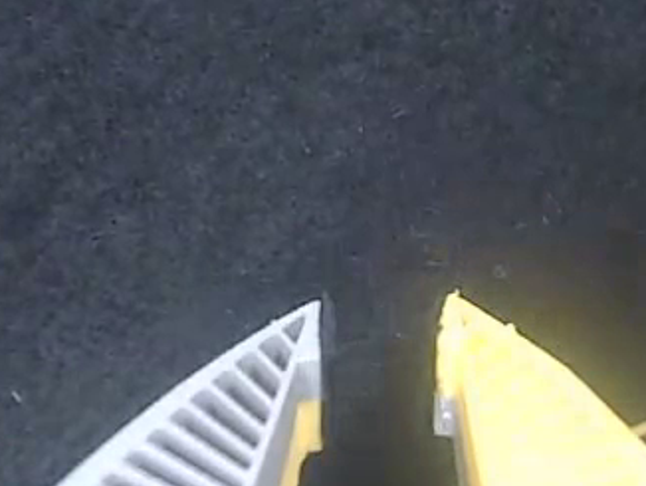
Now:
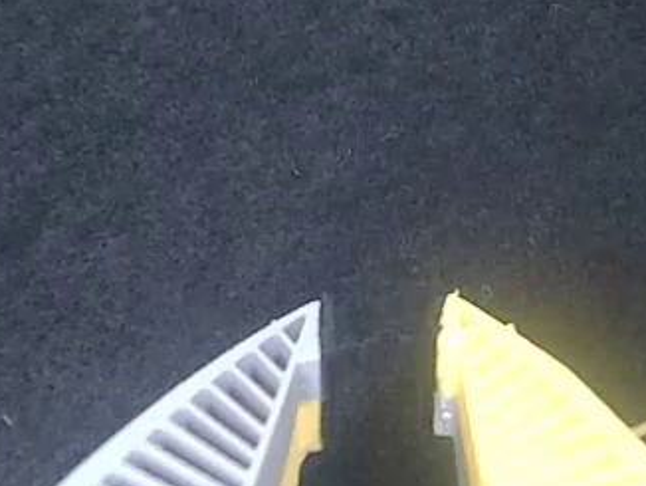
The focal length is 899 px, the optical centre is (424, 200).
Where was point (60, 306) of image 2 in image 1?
[69, 283]
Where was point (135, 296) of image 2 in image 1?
[145, 274]
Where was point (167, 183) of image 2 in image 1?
[177, 160]
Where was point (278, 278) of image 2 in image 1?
[289, 256]
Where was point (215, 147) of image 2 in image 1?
[225, 124]
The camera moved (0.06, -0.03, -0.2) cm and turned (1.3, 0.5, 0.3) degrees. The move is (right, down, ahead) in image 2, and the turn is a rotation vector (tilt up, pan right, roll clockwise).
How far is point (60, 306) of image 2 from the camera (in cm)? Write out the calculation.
Match in image 1: (69, 283)
Lens distortion: small
Without the rotation = (69, 283) rotated by (-1.3, -0.5, -0.3) degrees = (60, 306)
Parallax in x = 60 − 60 = 0 px, too small to triangulate
Estimated depth ≈ 15.8 cm
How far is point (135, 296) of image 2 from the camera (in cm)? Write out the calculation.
Match in image 1: (145, 274)
Lens distortion: small
Without the rotation = (145, 274) rotated by (-1.3, -0.5, -0.3) degrees = (136, 296)
Parallax in x = 136 − 135 = 1 px, too small to triangulate
Estimated depth ≈ 16.2 cm
